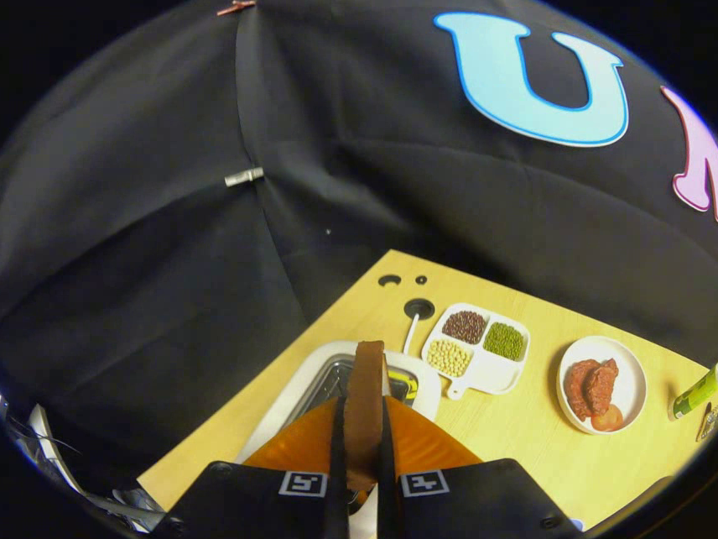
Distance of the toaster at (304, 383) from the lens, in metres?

approx. 0.209 metres

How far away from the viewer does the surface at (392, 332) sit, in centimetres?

approx. 44.5 centimetres

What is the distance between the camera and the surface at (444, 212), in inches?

approx. 21.8 inches

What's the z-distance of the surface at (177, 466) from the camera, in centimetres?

approx. 23.9 centimetres

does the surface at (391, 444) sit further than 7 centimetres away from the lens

yes

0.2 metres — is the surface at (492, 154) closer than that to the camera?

no

